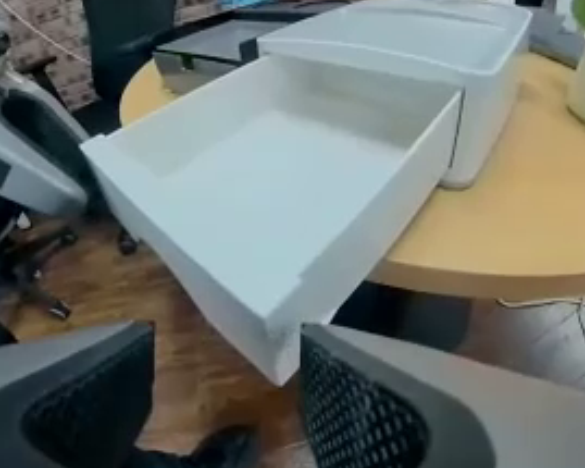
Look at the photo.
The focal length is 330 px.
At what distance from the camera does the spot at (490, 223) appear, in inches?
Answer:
About 8.1 in.
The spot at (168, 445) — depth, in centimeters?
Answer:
73.9 cm from the camera.
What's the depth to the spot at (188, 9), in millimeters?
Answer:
1363 mm from the camera.
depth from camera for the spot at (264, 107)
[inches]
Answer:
I'd estimate 10.9 in.
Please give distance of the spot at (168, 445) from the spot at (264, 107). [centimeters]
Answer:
Estimated: 83.8 cm.
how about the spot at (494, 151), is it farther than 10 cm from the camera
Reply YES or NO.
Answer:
YES
